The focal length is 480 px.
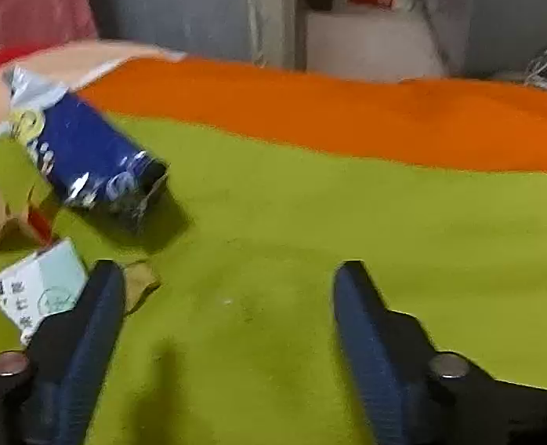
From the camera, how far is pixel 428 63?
1.177 meters

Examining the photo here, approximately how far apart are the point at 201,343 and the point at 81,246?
0.067m

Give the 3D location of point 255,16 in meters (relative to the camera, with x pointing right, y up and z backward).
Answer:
(-0.022, 0.280, -0.616)

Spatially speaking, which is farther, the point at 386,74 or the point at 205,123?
the point at 386,74

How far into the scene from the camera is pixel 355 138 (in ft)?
0.725

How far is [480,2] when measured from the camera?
0.863 metres

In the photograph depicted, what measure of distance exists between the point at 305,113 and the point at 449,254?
10.6cm

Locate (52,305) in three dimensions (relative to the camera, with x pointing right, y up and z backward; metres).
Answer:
(-0.076, -0.031, -0.156)

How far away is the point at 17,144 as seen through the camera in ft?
0.722

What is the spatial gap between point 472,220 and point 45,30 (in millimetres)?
482

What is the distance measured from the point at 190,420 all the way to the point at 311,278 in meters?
0.065

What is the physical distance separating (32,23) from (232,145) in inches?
14.36

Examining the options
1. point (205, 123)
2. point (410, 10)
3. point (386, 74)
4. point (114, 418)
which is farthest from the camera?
point (410, 10)

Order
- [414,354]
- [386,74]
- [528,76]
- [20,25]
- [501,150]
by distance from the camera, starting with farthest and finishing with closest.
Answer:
[386,74] > [528,76] > [20,25] > [501,150] > [414,354]

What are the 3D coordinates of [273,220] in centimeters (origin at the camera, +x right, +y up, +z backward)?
(0.0, 0.1, -19.1)

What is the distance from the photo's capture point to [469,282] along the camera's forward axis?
0.525ft

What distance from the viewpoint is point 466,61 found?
962mm

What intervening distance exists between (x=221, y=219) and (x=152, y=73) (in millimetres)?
119

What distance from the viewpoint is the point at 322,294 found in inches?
6.53

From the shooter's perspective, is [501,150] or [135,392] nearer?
[135,392]

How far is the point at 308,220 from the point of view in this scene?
0.190m

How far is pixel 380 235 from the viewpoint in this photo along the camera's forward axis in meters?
0.181

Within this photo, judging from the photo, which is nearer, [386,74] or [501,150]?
[501,150]
